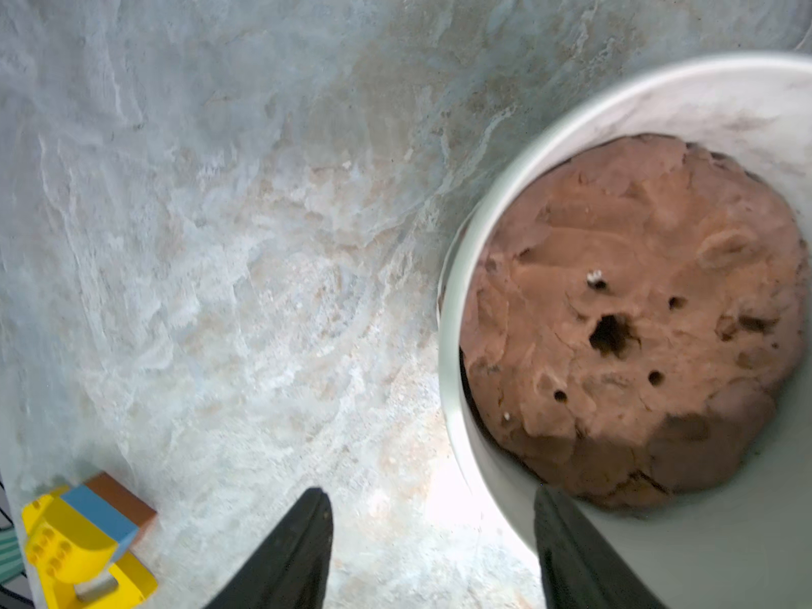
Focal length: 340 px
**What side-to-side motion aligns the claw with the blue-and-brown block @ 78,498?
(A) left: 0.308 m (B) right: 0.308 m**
A

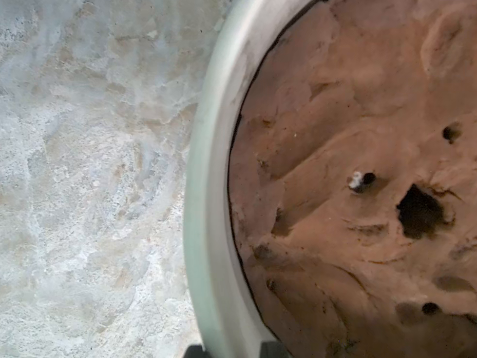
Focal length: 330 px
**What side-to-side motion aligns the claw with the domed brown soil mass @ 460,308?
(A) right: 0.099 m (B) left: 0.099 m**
A

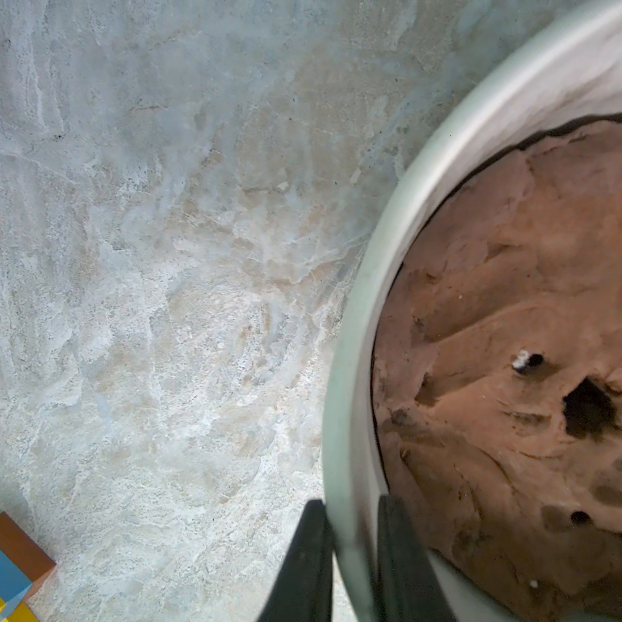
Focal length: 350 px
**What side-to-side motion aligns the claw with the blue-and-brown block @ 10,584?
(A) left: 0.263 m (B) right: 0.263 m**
A

